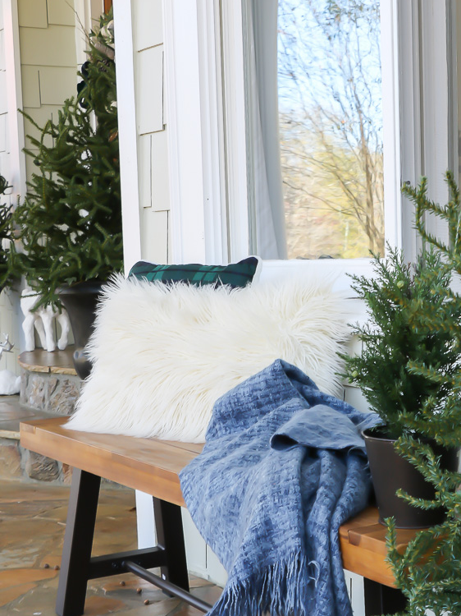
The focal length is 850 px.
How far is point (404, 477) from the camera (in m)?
1.26
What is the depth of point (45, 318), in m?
4.83
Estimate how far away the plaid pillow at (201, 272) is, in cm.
235.7
